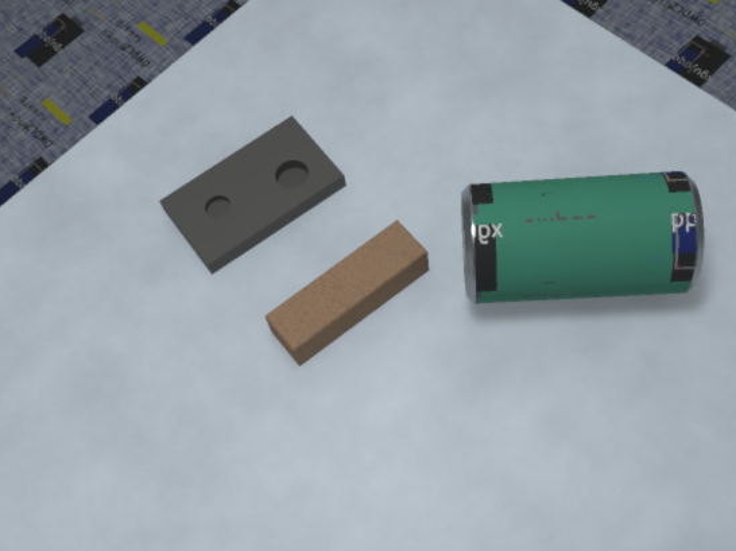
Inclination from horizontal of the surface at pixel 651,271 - 65°
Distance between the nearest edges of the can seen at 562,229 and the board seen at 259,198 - 7.9 cm
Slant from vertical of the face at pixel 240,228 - 90°
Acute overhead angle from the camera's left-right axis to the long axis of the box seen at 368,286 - 38°
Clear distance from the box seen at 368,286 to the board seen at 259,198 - 5.2 cm
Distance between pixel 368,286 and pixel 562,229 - 11.2 cm
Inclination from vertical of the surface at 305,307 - 90°
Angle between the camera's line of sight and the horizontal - 62°
